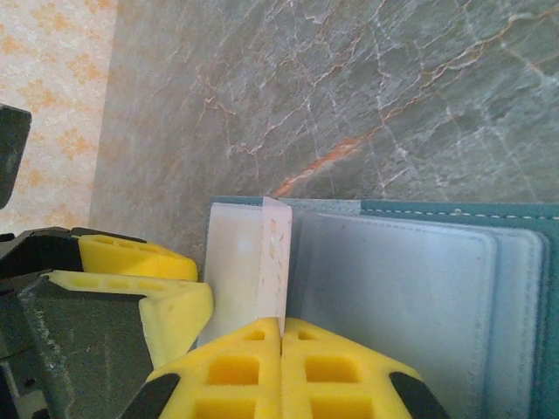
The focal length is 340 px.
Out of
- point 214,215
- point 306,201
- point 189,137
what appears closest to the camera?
point 306,201

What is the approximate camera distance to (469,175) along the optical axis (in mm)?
81

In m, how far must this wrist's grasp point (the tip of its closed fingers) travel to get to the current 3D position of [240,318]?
0.05

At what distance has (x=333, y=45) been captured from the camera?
12.5 centimetres

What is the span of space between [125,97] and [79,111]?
0.837 ft

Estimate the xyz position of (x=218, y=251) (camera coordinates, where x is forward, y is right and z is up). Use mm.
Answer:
(166, -31, -22)

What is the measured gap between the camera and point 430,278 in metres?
0.08

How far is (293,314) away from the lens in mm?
121

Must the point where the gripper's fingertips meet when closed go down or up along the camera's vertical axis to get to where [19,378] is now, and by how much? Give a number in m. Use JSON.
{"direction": "down", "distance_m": 0.021}

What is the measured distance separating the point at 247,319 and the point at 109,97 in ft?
1.73

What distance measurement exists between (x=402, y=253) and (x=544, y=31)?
57 mm

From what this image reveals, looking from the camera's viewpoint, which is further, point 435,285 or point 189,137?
point 189,137

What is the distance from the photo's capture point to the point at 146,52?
0.37m

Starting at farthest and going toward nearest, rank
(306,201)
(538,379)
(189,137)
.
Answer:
(189,137), (306,201), (538,379)

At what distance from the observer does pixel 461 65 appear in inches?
3.36

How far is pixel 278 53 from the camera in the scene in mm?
155

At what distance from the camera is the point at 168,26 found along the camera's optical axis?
313mm

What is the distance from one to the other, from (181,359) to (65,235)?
0.14 m

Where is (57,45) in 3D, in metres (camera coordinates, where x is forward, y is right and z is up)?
(0.600, -0.401, 0.286)

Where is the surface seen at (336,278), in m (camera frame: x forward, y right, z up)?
(0.106, 0.017, -0.022)

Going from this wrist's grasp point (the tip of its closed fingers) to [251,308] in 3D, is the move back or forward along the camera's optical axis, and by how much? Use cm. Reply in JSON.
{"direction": "forward", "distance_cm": 4.4}

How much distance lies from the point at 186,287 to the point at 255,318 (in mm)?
32

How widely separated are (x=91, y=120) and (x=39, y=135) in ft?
0.29

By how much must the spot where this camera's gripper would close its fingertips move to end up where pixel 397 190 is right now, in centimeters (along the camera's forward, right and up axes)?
(0.3, 3.2, 4.0)

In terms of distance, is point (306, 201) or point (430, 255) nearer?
point (430, 255)

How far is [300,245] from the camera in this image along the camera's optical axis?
122 millimetres
